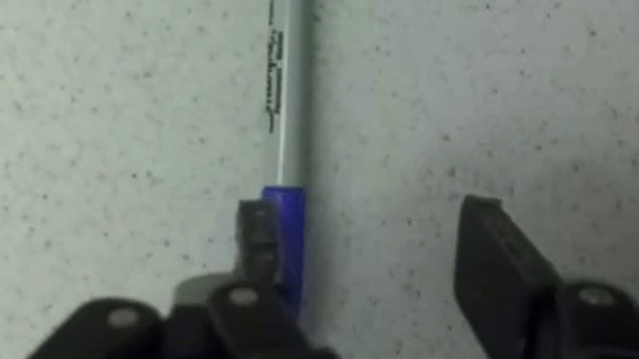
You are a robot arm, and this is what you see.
The spot at (x=248, y=338) has a depth from the camera of 4.5 in.
The distance between the lens and the spot at (x=54, y=179) is 8.7 in.
Comparing the spot at (x=108, y=18) and the spot at (x=494, y=225), the smaller distance from the camera belongs to the spot at (x=494, y=225).
The depth at the spot at (x=445, y=55) is 9.9 in.
The z-distance from the camera to the spot at (x=261, y=130) is 9.3 in.
Between the spot at (x=494, y=225) and the spot at (x=54, y=179), the distance is 4.9 in.
The spot at (x=190, y=357) appears at a camera distance of 4.7 in.
